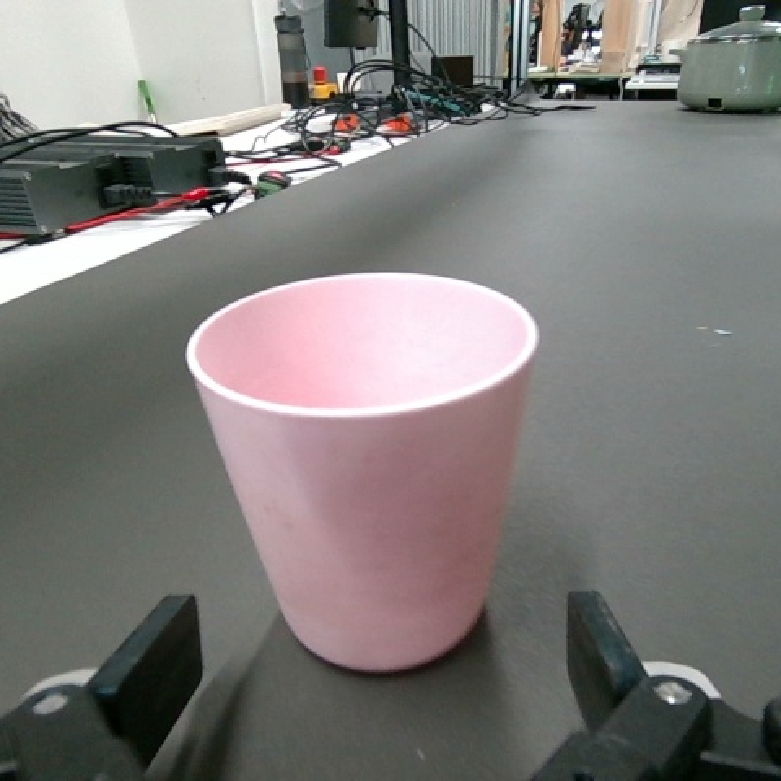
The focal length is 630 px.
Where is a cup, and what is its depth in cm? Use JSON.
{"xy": [365, 394], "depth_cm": 17.8}
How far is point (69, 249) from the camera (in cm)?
53.6
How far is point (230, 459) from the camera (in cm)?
12.9
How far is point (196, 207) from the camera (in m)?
0.617
